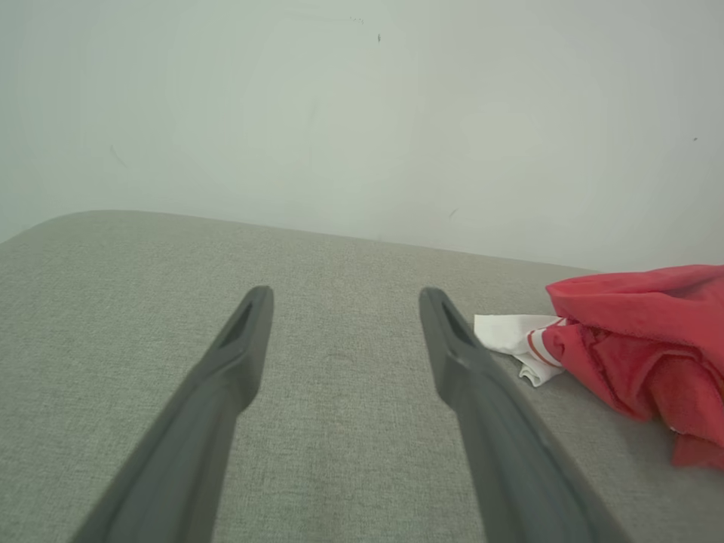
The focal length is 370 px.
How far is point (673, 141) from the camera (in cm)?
58.1
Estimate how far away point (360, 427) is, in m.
0.22
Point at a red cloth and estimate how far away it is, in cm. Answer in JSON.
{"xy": [676, 330], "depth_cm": 20.3}
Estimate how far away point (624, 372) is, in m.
0.23
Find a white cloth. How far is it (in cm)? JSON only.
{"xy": [508, 332], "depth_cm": 29.6}
